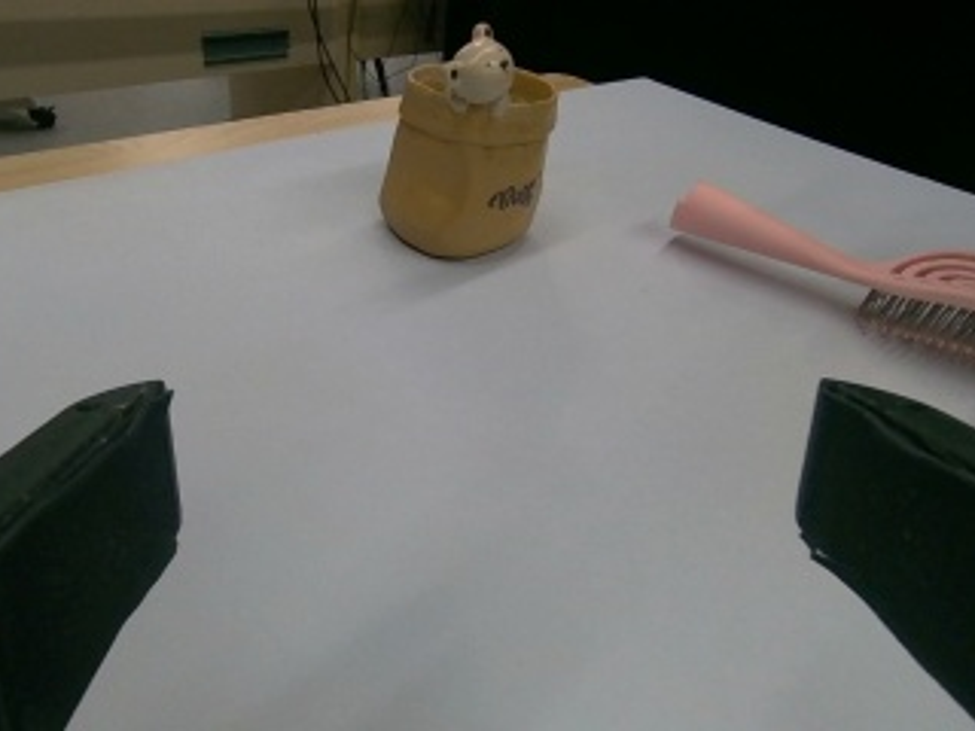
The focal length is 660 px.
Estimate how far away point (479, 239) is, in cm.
33.0
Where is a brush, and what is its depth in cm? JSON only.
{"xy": [897, 281], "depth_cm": 31.7}
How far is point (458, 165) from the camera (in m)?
0.306
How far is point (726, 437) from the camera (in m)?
0.256
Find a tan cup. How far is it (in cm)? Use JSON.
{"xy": [464, 150], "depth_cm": 30.2}
